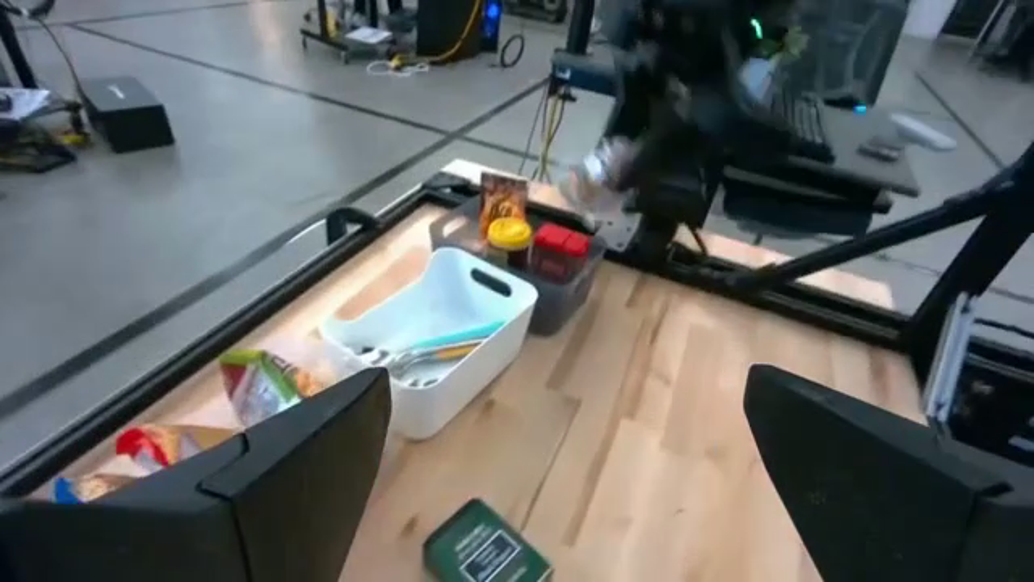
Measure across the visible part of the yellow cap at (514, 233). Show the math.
Actual size ≈ 4.9 cm
Opposite edges: (488, 233), (532, 233)
Size in the image = 532 - 488 = 44 px
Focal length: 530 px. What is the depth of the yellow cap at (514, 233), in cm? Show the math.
Depth = focal length · actual size / size in the image = 530 · 4.9 / 44 = 59.0 cm
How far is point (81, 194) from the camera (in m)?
2.394
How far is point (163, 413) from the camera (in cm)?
48.0
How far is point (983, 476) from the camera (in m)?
0.062
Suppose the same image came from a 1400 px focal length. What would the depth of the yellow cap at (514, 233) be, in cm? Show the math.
Depth = focal length · actual size / size in the image = 1400 · 4.9 / 44 = 155.9 cm
